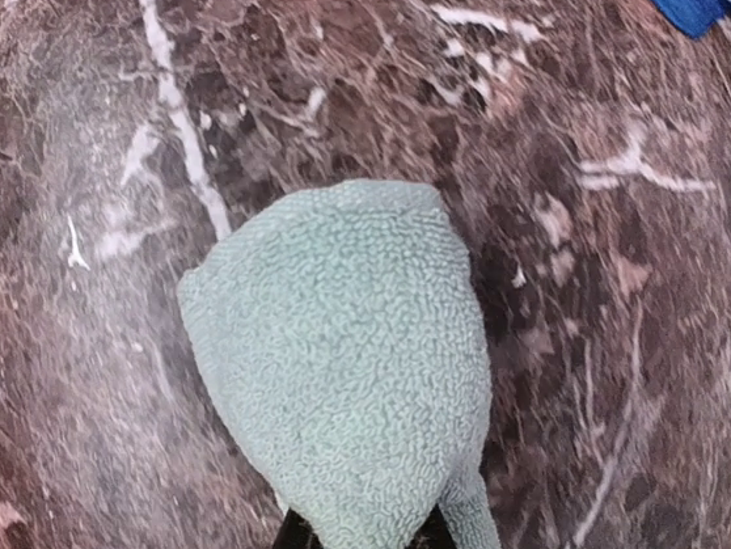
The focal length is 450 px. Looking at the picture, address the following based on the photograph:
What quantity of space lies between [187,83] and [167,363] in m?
0.085

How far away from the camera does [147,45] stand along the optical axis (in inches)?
4.76

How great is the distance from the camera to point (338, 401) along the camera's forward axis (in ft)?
0.237

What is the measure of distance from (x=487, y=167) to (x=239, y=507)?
0.131m

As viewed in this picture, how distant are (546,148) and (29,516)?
0.223 m

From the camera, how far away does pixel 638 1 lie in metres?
0.138

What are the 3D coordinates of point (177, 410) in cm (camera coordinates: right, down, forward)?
(-5.6, 4.1, 12.2)

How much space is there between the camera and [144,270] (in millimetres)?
121

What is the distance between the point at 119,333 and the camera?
120 millimetres

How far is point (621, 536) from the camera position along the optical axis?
0.137m

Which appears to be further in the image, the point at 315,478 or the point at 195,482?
the point at 195,482

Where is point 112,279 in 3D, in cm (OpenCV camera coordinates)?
(-7.6, 0.2, 12.0)

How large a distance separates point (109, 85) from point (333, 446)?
128mm

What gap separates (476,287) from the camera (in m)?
0.131

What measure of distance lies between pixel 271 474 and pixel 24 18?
0.178 m

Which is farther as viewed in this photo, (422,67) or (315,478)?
(422,67)

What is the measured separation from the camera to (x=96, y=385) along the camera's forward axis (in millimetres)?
119

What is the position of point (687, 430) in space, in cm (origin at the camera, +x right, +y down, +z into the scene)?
(12.8, 6.2, 14.0)

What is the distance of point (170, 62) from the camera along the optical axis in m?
0.122

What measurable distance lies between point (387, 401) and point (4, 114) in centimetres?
15.8

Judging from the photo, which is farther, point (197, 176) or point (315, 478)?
point (197, 176)
